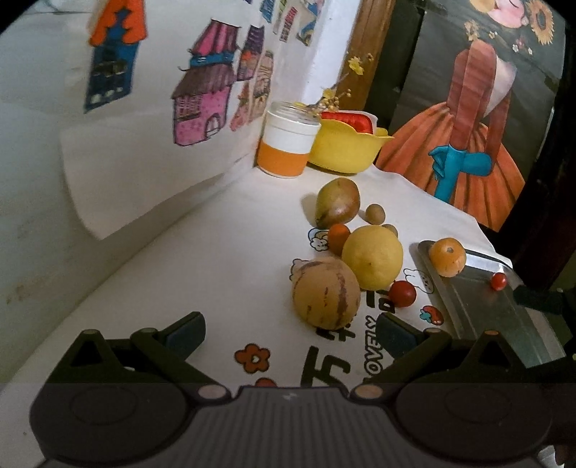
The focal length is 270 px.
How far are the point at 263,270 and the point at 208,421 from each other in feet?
0.57

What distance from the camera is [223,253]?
224mm

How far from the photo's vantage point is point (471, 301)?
258mm

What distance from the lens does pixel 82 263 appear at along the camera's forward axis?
13.5cm

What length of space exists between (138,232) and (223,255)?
0.247 feet

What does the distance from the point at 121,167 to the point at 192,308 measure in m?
0.10

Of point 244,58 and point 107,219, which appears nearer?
point 107,219

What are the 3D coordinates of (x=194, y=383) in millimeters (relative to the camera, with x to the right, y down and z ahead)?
(-26, 36, 63)

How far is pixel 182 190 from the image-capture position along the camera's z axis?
0.21m

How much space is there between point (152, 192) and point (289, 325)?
0.14 metres

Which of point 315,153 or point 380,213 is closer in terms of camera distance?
point 380,213

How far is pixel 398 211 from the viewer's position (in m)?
0.42

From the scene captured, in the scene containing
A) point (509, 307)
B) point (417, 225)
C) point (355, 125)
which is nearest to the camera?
point (509, 307)

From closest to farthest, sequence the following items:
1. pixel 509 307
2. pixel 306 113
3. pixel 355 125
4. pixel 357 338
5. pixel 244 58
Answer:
1. pixel 357 338
2. pixel 244 58
3. pixel 509 307
4. pixel 306 113
5. pixel 355 125

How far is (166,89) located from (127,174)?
0.217ft

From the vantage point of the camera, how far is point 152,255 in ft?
0.64

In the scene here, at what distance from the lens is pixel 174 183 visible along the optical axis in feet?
0.65

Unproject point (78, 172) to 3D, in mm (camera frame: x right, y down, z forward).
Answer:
(-117, -43, 108)

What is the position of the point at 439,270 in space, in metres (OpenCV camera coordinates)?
(0.174, 0.024, 0.278)

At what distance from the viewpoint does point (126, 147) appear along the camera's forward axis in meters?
0.14

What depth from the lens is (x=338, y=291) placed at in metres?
0.17

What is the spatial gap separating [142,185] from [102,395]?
0.490 feet

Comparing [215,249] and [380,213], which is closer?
[215,249]
